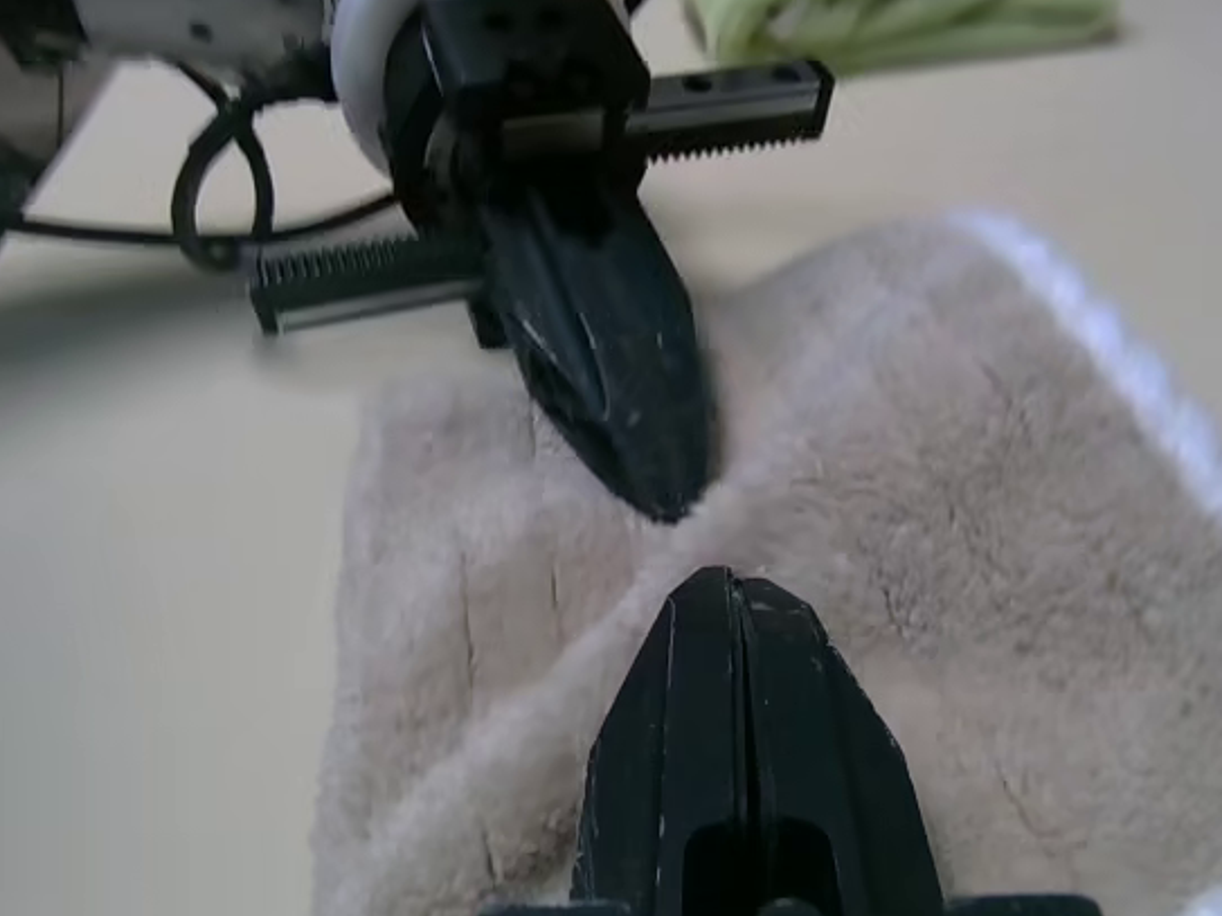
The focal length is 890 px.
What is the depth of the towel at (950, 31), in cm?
36.6
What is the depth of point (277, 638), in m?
0.162
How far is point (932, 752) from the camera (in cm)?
11.7
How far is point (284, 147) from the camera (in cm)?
31.9
